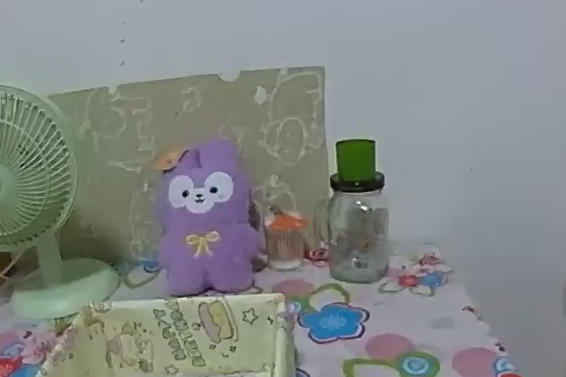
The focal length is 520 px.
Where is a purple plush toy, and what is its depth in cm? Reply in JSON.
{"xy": [210, 241], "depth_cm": 68.1}
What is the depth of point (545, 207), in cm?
83.6
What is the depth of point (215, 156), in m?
0.737
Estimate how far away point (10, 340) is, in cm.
59.6
